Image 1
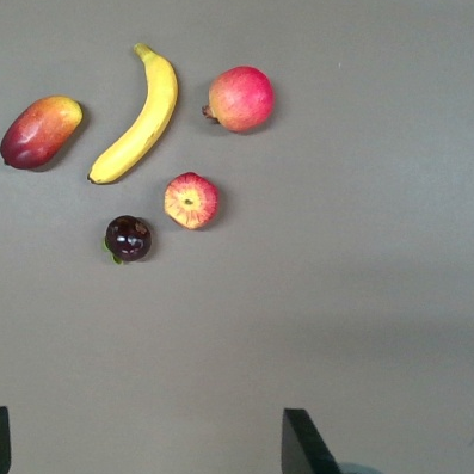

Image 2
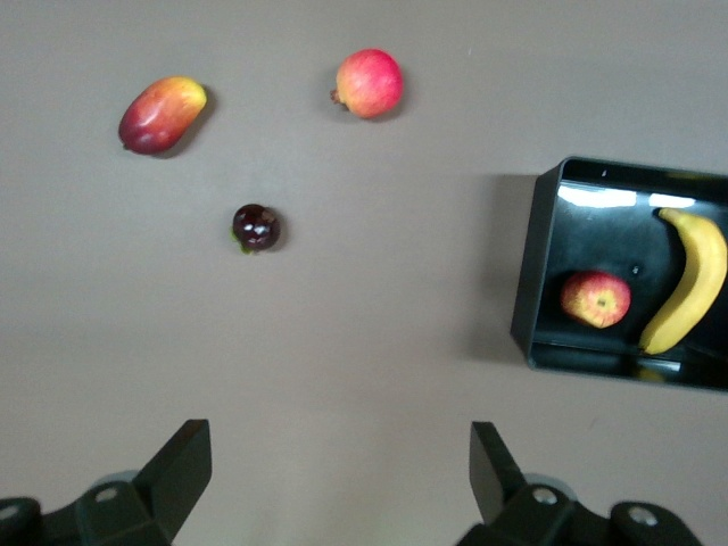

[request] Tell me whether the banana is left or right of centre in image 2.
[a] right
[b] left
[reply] a
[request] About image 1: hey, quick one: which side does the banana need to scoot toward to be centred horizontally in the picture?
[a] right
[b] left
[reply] a
